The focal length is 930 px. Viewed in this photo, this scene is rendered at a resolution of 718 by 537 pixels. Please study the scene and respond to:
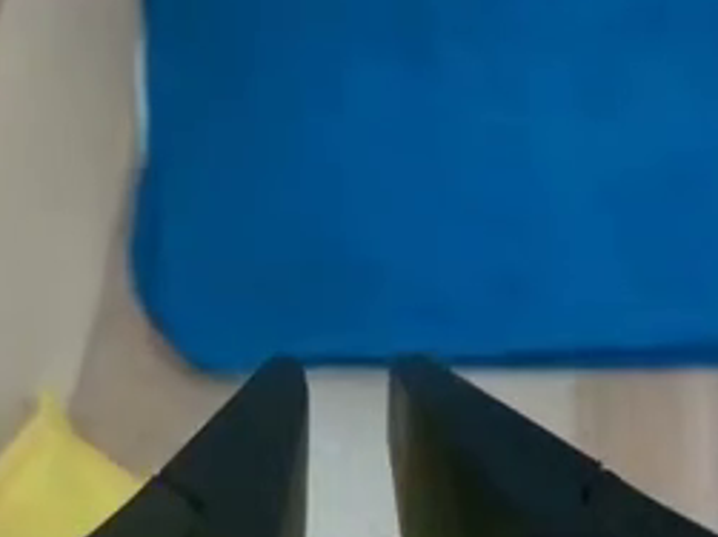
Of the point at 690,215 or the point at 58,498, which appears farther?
the point at 690,215

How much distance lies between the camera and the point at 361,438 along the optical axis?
240mm

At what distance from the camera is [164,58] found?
0.840ft

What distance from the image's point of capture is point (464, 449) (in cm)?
8.1

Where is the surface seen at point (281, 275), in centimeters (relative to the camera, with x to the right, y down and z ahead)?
(-2.1, 0.2, 24.7)

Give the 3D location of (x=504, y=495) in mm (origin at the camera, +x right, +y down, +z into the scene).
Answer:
(11, 17, 72)

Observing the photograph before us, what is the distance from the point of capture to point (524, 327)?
267 millimetres

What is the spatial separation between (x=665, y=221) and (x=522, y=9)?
8.2cm

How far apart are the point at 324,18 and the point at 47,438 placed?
0.148m

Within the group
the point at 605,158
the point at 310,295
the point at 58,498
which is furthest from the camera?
the point at 605,158

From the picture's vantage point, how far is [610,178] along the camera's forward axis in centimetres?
29.7

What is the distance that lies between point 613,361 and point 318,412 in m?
0.091

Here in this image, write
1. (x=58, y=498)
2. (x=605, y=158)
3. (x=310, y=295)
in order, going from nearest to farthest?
(x=58, y=498), (x=310, y=295), (x=605, y=158)

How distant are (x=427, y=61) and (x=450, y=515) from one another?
0.733ft

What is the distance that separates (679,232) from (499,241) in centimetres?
6.3

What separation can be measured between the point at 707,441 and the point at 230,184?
15.4cm

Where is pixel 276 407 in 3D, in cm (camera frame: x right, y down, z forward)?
(-0.8, 1.3, 8.9)

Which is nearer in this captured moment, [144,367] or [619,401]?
[144,367]

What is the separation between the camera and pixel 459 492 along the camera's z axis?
0.081m

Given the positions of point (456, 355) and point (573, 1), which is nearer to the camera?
point (456, 355)

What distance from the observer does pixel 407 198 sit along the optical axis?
269 millimetres

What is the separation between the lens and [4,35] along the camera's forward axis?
242 mm

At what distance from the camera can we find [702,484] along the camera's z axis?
0.896 ft
